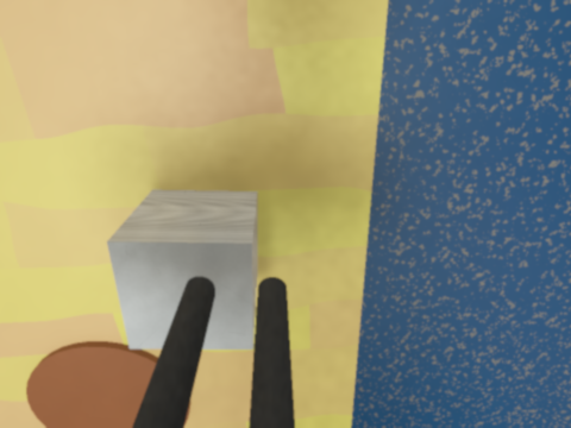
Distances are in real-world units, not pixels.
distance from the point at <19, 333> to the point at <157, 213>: 12 centimeters
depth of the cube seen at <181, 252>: 11 centimeters
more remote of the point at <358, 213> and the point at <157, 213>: the point at <358, 213>
